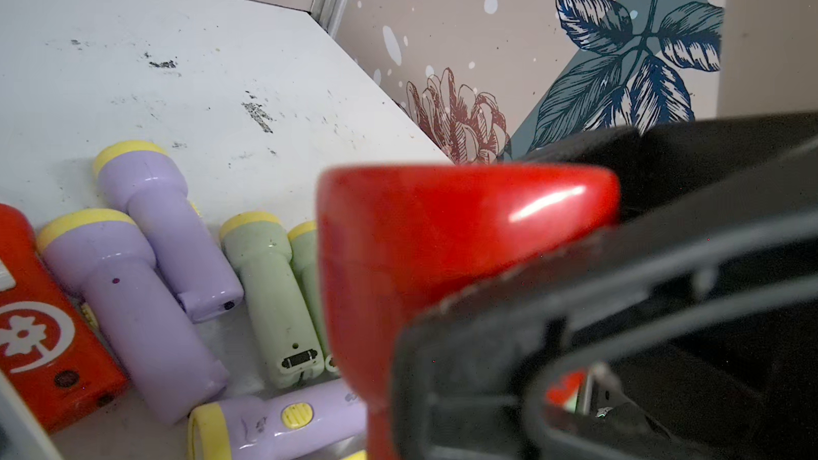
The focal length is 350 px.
The picture puts the lilac plastic flashlight seen at (93, 247) at a depth of 7 in.
